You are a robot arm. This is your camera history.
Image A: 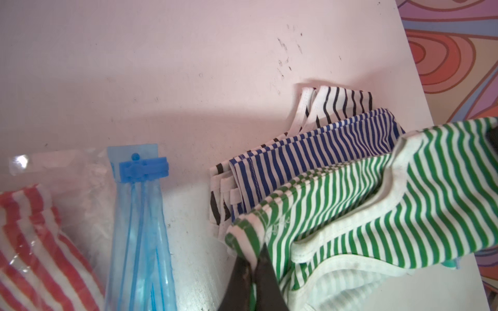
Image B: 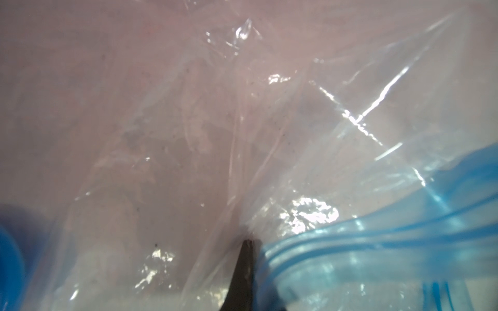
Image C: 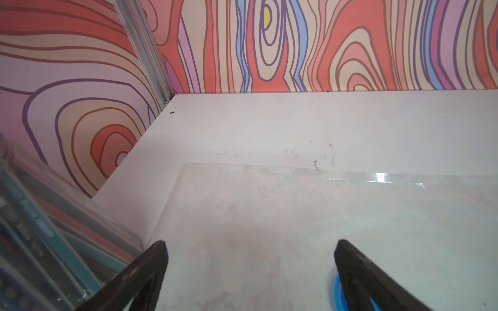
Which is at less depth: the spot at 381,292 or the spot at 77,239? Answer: the spot at 381,292
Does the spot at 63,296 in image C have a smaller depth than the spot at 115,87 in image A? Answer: yep
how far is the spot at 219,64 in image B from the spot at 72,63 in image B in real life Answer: 6.6 cm
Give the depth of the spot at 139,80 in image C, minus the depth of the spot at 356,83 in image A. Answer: 9.9 cm
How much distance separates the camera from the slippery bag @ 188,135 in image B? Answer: 8.4 cm
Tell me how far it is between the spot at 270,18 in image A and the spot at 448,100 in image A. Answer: 41.2 cm
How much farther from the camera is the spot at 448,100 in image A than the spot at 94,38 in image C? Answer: 8.3 cm
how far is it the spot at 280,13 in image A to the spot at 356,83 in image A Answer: 14.6 cm
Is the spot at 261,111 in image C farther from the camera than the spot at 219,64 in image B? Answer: yep
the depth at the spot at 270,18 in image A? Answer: 21.9 cm
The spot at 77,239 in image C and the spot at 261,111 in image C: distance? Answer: 30.2 cm
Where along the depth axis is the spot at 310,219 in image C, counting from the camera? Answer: 19.7 cm
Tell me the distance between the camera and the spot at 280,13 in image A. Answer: 22.6 cm
